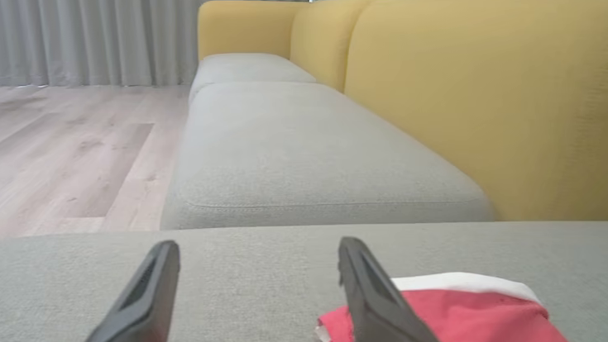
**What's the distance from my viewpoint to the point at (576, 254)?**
44.7 cm

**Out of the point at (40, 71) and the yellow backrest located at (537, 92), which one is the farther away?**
the point at (40, 71)

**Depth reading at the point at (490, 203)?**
75.7 cm

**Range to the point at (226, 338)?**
28.6 cm

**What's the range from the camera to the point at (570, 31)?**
66.9 cm

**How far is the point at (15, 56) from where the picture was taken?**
328.6 cm

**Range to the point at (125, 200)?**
135.2 cm

